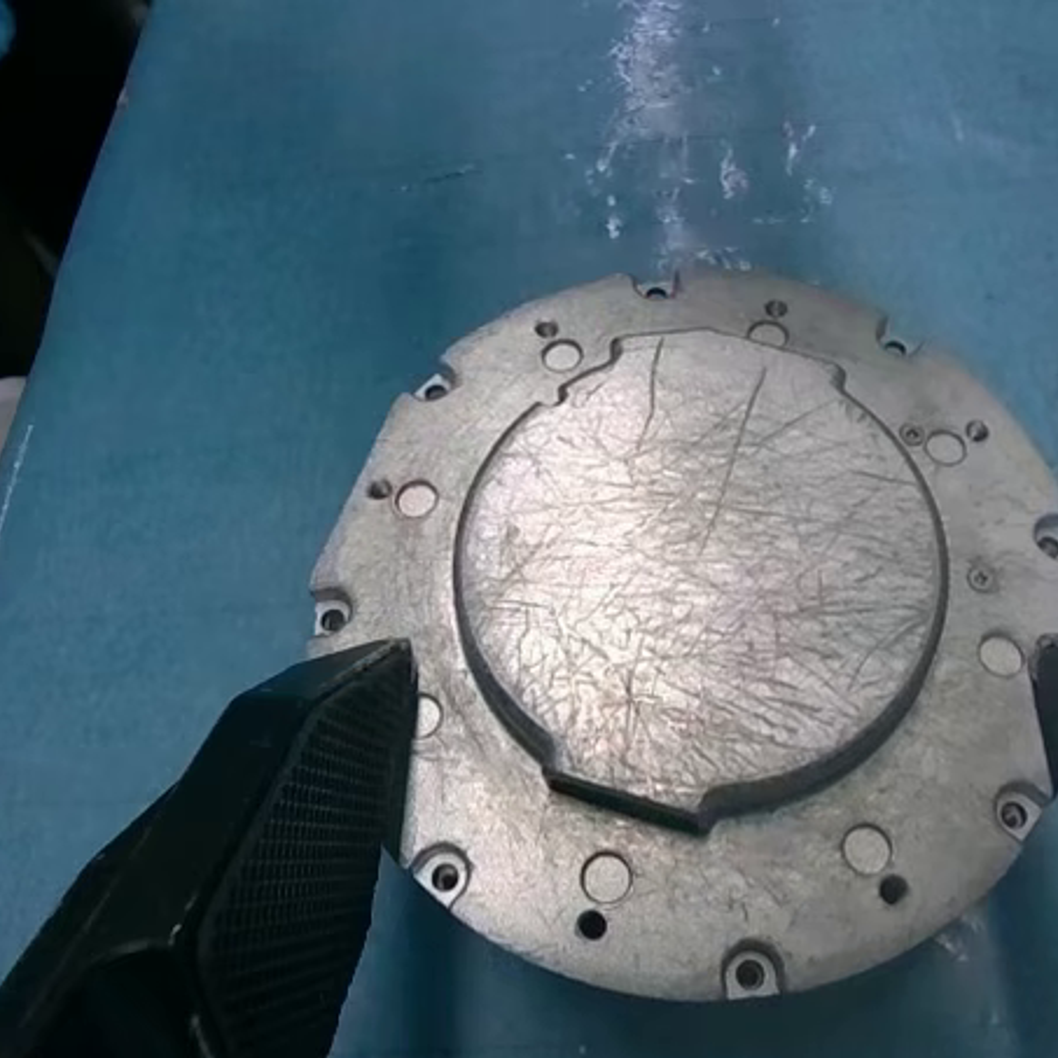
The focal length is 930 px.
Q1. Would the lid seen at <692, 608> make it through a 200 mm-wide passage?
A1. Yes

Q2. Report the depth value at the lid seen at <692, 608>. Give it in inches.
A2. 4.0

